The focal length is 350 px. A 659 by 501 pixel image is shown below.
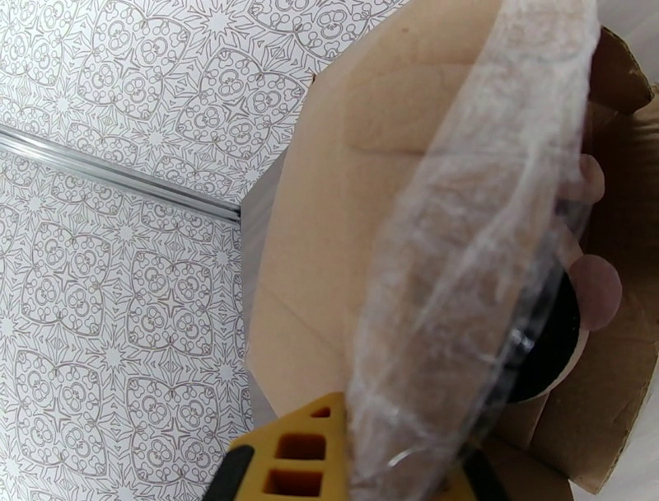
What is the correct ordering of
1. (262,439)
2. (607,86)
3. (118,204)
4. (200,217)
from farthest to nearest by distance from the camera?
(200,217) → (118,204) → (607,86) → (262,439)

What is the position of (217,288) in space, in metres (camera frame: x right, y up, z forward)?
(-0.242, -0.092, 0.616)

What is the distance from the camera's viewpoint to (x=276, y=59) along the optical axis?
0.45 m

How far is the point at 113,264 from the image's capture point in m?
0.49

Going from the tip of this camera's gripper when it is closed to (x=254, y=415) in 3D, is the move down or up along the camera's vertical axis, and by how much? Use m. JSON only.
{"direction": "down", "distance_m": 0.216}

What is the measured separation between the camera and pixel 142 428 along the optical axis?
39.1cm

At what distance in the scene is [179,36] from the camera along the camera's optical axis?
37.9cm

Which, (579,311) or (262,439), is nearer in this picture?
(262,439)

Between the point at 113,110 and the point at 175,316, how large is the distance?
37.1 centimetres

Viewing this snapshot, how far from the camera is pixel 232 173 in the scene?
629mm

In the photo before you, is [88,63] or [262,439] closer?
[262,439]

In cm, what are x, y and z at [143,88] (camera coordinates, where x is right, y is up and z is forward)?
(-31.8, 23.7, 43.2)

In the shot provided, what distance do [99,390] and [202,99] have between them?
0.48 meters

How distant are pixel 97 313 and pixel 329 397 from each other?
0.53 metres

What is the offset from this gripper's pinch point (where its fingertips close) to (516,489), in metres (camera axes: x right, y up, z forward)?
(0.085, -0.079, 0.031)

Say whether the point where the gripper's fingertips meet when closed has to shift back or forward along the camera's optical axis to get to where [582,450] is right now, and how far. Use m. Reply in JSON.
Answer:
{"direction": "forward", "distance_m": 0.035}

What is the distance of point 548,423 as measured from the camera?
15.7 cm

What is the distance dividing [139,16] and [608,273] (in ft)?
1.82

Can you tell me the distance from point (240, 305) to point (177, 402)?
0.23m

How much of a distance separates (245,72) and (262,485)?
521 mm

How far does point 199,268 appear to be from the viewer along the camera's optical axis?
2.010ft

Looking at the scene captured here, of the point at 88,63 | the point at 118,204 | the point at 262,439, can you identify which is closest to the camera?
the point at 262,439

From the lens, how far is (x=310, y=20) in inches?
15.91

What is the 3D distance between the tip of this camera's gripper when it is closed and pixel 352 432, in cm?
2.7

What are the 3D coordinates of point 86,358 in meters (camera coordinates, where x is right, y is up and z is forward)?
(-0.399, -0.183, 0.384)

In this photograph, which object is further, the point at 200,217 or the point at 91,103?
the point at 200,217

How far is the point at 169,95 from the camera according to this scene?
45.7 cm
